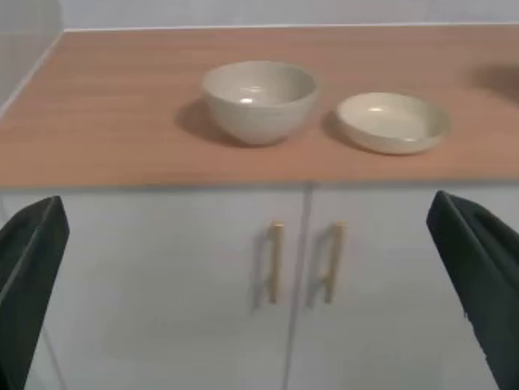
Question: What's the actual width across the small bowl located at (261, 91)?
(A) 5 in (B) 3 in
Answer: A

